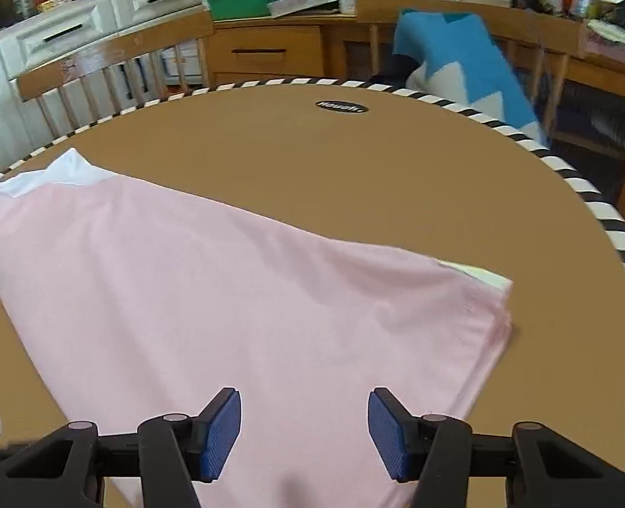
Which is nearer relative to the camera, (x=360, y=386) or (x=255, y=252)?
(x=360, y=386)

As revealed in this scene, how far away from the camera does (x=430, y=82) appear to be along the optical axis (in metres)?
0.628

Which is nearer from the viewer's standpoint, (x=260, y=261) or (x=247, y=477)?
(x=247, y=477)

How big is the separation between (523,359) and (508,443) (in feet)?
0.524

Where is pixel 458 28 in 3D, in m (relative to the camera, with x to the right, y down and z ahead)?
(0.243, -0.382, 0.621)

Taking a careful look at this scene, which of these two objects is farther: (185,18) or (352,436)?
(185,18)

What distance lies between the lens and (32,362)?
24.7 cm

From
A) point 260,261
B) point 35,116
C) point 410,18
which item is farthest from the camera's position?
point 35,116

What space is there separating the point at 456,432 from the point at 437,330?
164mm

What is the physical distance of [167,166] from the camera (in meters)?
0.458

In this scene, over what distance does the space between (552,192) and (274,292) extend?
0.269 metres

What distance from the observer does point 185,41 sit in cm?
82.3

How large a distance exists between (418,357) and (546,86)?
25.83 inches

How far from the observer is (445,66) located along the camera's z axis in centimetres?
60.4

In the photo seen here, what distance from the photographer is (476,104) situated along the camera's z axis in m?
0.595

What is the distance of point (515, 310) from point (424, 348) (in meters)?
0.069

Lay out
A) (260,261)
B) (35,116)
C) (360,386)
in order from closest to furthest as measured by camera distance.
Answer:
(360,386) < (260,261) < (35,116)

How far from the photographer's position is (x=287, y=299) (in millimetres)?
272

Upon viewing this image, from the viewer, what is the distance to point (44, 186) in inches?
17.83

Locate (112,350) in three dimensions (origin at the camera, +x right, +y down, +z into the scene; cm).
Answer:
(-12.8, 6.0, 24.8)

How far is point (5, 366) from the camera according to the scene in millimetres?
245

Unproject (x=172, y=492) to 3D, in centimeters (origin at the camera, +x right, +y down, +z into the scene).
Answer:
(-2.3, 3.9, 6.0)

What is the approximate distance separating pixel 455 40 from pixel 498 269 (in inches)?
19.80
